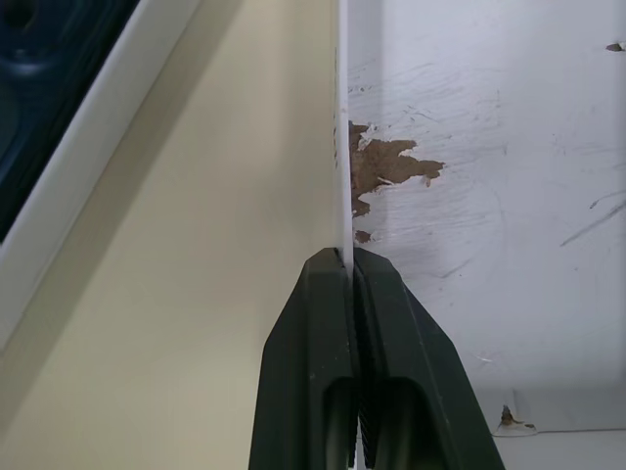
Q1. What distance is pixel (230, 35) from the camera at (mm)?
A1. 123 millimetres

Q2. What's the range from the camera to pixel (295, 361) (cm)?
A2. 6.4 centimetres

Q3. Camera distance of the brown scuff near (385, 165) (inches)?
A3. 4.3 inches

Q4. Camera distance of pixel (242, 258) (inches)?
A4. 4.9 inches

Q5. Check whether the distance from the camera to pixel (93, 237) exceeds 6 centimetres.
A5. yep

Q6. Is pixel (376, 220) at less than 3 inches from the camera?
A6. nope

